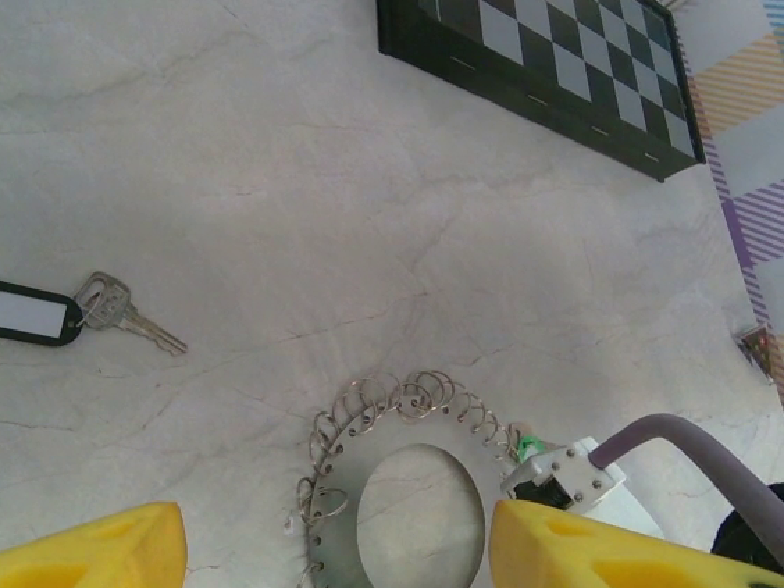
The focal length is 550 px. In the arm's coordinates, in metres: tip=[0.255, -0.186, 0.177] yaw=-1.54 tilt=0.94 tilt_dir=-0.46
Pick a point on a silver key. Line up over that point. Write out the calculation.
Silver key: at (104, 298)
Going straight down, the gripper lands at: (120, 524)
Offset right in the picture: about -0.018 m
Offset up in the picture: about 0.093 m
Picture right, in the arm's axes = (cos(yaw), sin(yaw)) = (cos(-1.54), sin(-1.54)) = (0.031, -1.000)
Picture up, in the arm's axes = (-sin(yaw), cos(yaw)) = (1.000, 0.031)
Move = offset right * picture right + offset up * picture up = -0.018 * (0.031, -1.000) + 0.093 * (1.000, 0.031) = (0.092, 0.021) m
Target = tip + move = (0.255, -0.186) + (0.092, 0.021) = (0.347, -0.165) m
Distance to move = sqrt(0.092^2 + 0.021^2) = 0.094 m
Lined up before moving (within 0.02 m)? 0.094 >= 0.02, so no
